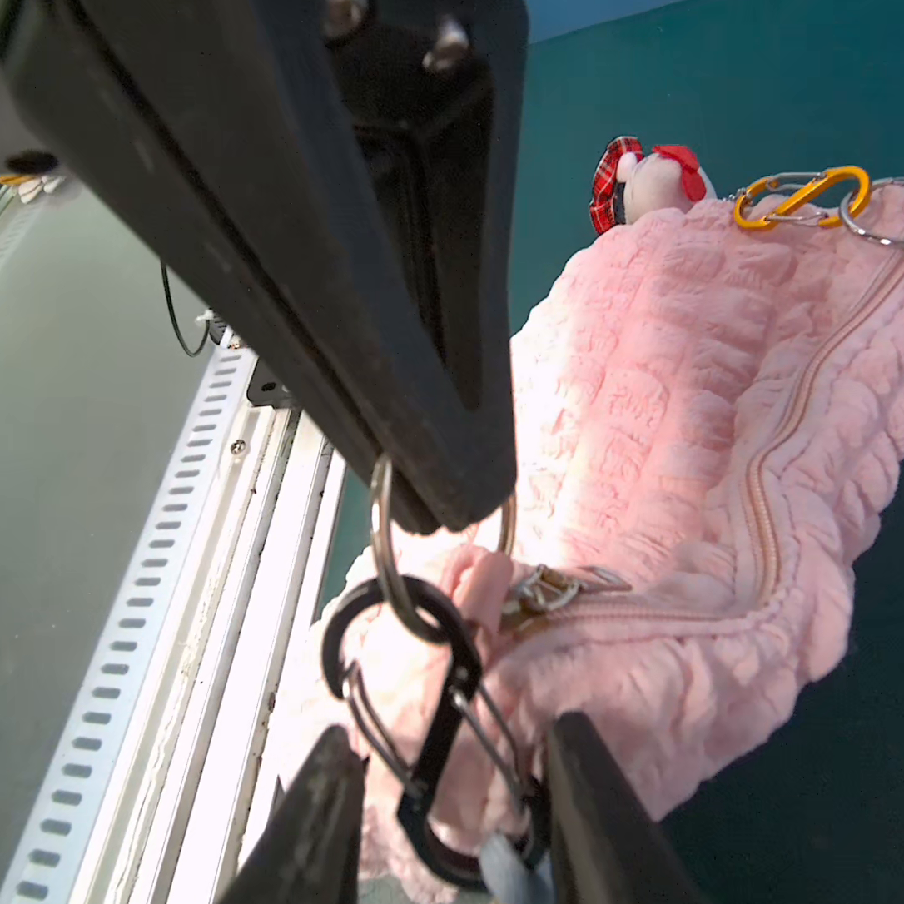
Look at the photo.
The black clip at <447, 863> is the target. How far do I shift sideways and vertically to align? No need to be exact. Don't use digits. zero centimetres to the left, one centimetre down
